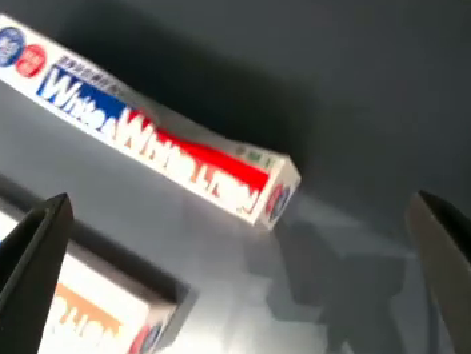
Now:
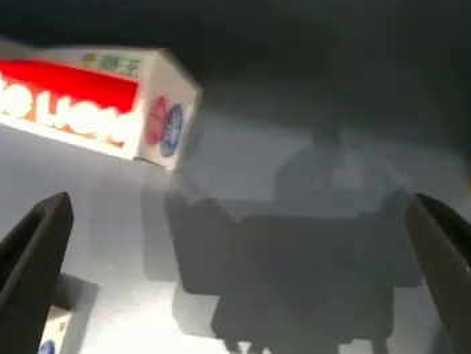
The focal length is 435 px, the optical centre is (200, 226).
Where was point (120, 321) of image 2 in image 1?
[207, 328]
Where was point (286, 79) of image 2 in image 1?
[367, 182]
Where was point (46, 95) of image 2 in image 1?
[205, 168]
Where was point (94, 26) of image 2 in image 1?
[234, 111]
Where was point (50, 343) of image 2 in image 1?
[158, 327]
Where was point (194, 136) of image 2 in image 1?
[289, 208]
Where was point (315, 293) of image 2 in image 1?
[355, 343]
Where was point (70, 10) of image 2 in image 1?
[219, 96]
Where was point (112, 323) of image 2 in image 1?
[200, 328]
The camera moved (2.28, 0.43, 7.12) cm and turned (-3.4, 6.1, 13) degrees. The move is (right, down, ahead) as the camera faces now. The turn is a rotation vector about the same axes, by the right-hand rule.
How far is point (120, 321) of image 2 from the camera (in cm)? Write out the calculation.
In image 1: (207, 328)
Lens distortion: small
Corrected for the turn = (207, 328) rotated by (3.4, -6.1, -13) degrees = (181, 302)
Disparity in x = 181 - 120 = 61 px
Pixels from centre = 181 - 200 = -19 px
Depth = (focal length × move right - pixels from centre × move ahead) / disparity = (435 × 2.28 - (-19) × 7.12) / 61 = (991.8 - (-135.28)) / 61 = 1127.08 / 61 = 18.5 cm
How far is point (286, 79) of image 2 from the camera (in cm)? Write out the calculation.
In image 1: (367, 182)
Lens distortion: small
Corrected for the turn = (367, 182) rotated by (3.4, -6.1, -13) degrees = (301, 127)
Disparity in y = 127 - 79 = 48 px
Pixels from centre = 127 - 226 = -99 px
Depth = (focal length × move down - pixels from centre × move ahead) / disparity = (435 × 0.43 - (-99) × 7.12) / 48 = (187.05 - (-704.88)) / 48 = 891.93 / 48 = 18.6 cm
